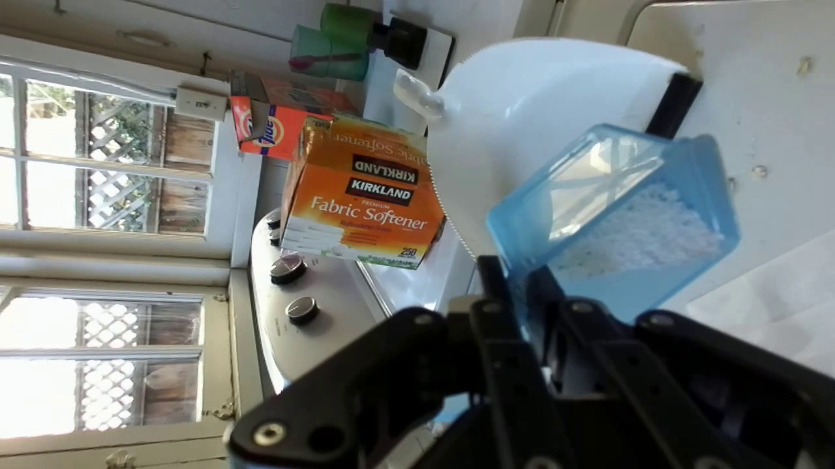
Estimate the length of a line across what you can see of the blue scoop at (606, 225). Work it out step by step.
True span ≈ 7.3 cm
Endpoints: (502, 260), (728, 186)
Apparent span = √((728 − 502)² + (260 − 186)²) = 238 px
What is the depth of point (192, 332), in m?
1.204
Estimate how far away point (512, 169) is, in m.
0.472
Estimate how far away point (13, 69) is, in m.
1.112
